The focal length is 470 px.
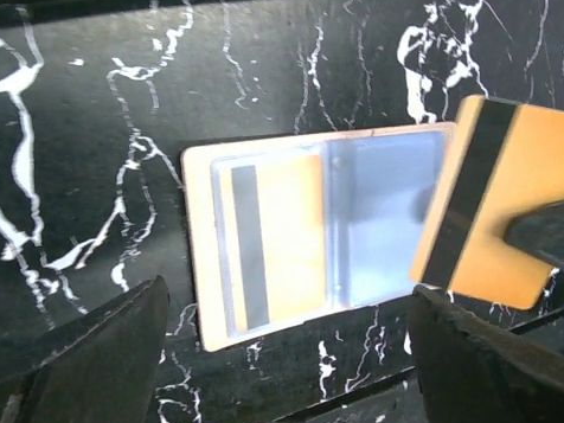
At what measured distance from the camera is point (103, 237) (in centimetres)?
20.7

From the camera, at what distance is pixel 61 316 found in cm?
20.8

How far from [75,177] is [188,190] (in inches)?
1.86

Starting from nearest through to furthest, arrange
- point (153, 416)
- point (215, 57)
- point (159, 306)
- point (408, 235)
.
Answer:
point (159, 306) → point (215, 57) → point (153, 416) → point (408, 235)

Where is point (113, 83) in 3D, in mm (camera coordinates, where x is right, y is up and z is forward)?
(-69, 52, 194)

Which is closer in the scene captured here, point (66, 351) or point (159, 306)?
point (66, 351)

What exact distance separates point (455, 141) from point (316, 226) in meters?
0.093

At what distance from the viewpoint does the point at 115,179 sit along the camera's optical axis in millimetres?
203

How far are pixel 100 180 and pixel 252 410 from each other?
0.512 feet

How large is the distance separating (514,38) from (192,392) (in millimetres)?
274

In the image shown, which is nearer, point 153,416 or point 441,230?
point 441,230

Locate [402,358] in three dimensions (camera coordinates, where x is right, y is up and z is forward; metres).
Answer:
(0.081, -0.098, 0.305)

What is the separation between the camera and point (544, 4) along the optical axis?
277 mm

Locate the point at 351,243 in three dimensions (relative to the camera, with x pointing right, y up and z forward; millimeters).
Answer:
(38, -18, 255)

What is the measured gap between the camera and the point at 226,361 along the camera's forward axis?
249 mm

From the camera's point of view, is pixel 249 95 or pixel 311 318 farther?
pixel 311 318

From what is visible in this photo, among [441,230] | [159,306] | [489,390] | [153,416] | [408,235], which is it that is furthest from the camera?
[408,235]

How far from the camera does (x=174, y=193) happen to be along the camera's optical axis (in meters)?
0.215

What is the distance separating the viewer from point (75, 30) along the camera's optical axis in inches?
7.23

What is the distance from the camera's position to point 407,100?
0.834 feet

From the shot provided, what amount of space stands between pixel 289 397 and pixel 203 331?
3.15 inches

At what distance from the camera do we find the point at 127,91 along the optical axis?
0.644 ft

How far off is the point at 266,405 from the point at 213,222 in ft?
0.399
